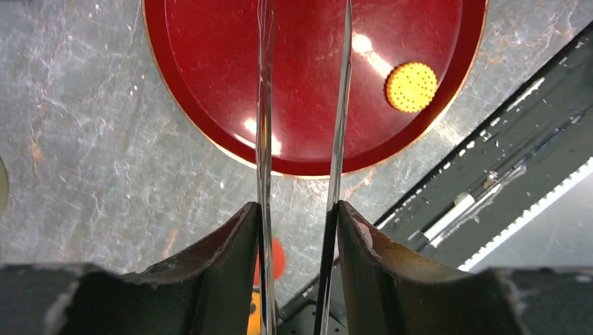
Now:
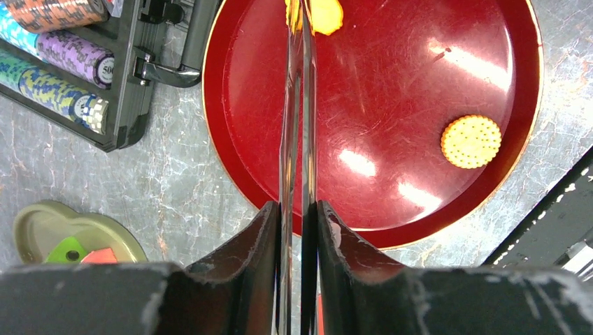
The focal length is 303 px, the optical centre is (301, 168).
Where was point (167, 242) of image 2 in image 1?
[44, 149]
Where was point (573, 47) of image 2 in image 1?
[499, 25]
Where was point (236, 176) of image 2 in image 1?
[167, 73]
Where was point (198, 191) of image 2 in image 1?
[107, 89]
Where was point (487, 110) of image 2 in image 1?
[430, 62]
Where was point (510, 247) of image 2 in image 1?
[418, 191]
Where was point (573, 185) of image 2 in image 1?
[472, 143]
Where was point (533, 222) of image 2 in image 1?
[439, 171]
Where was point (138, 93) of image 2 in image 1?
out of view
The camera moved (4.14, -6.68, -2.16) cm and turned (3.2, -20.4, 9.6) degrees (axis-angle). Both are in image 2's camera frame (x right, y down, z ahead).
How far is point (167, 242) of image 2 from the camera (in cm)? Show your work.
Match in image 1: (44, 149)
Lens distortion: small
Corrected for the turn = (44, 149) rotated by (-3.2, 20.4, -9.6) degrees = (192, 195)
Shift in y = 195 - 242 = -47 px
Pixels from centre = 195 - 168 = 27 px
Depth = (focal length · move down - pixels from centre · move ahead) / shift = (303 · (-6.68) - 27 · (-2.16)) / (-47) = (-2024.04 - (-58.32)) / (-47) = -1965.72 / (-47) = 41.8 cm
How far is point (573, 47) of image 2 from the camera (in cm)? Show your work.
Match in image 1: (499, 25)
Lens distortion: small
Corrected for the turn = (499, 25) rotated by (-3.2, 20.4, -9.6) degrees = (657, -55)
Shift in y = -55 - 47 = -102 px
Pixels from centre = -55 - 168 = -223 px
Depth = (focal length · move down - pixels from centre · move ahead) / shift = (303 · (-6.68) - (-223) · (-2.16)) / (-102) = (-2024.04 - 481.68) / (-102) = -2505.72 / (-102) = 24.6 cm
